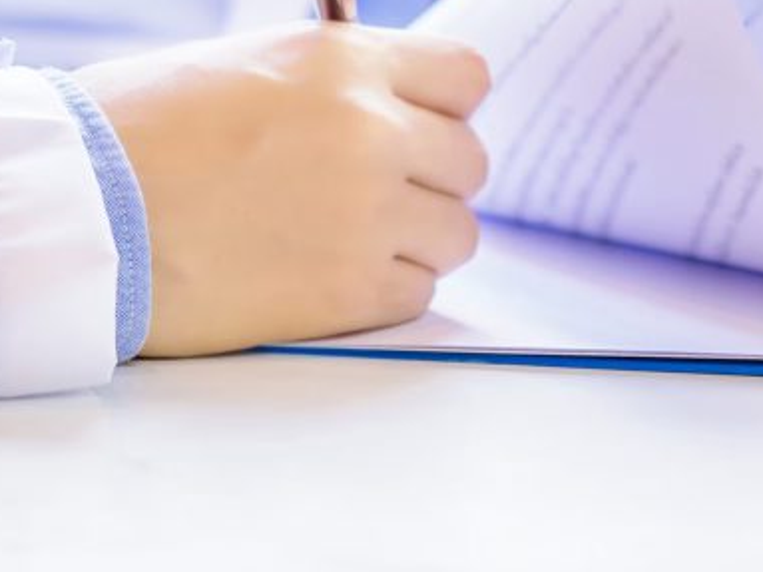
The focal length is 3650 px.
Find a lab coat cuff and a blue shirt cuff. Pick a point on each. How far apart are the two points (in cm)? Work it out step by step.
Lab coat cuff: at (36, 230), depth: about 105.7 cm
Blue shirt cuff: at (118, 210), depth: about 108.0 cm
Difference in the image plane: about 2.2 cm
Depth difference = 108.0 - 105.7 = 2.3 cm
Straight-line distance = sqrt(difference in the image plane^2 + depth difference^2) = sqrt(2.2^2 + 2.3^2) = 3.2 cm
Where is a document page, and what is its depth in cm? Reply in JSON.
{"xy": [664, 309], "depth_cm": 112.7}
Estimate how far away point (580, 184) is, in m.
1.182
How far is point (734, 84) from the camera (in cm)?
110.5
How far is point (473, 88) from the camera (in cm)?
116.2
